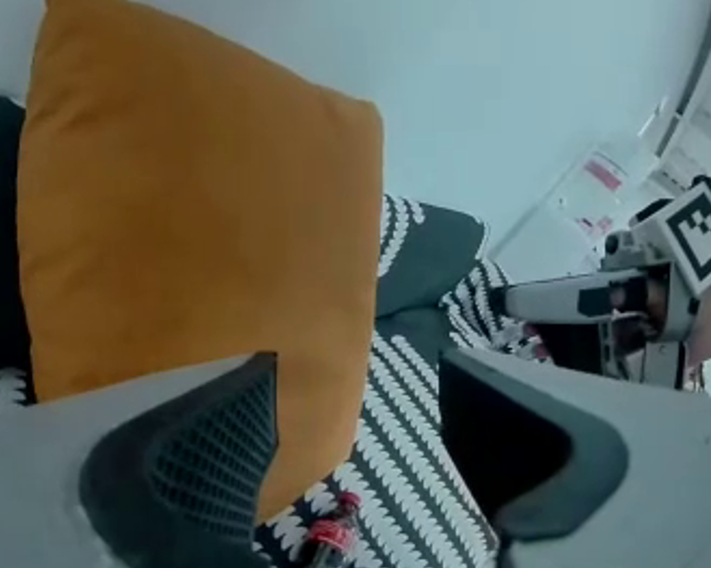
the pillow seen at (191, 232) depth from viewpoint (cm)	22.3
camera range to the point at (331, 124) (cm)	30.1
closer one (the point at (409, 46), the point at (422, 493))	point at (409, 46)
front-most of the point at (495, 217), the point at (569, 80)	point at (569, 80)
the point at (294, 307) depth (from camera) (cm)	31.2
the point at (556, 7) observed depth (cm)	44.3
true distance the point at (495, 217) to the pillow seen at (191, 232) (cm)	114.9
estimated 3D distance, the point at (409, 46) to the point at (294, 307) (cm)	37.6
